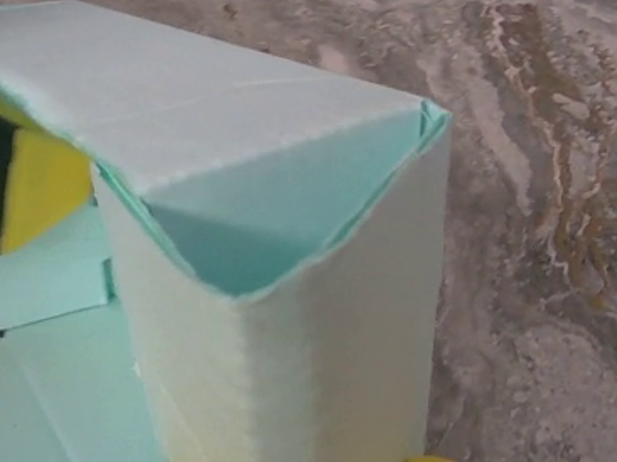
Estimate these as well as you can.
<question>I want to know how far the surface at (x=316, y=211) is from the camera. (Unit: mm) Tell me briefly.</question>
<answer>Roughly 80 millimetres.</answer>
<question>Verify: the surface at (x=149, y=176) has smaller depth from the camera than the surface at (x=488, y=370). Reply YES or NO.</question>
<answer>YES</answer>
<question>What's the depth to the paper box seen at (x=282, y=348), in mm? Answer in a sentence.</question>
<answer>Its depth is about 64 millimetres.</answer>
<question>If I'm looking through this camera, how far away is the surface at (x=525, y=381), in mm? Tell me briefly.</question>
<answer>Depth: 211 millimetres.</answer>
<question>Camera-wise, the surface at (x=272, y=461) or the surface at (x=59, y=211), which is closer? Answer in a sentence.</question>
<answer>It's the surface at (x=272, y=461).</answer>
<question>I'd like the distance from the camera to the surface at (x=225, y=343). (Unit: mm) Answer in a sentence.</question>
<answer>The surface at (x=225, y=343) sits about 65 millimetres away.</answer>
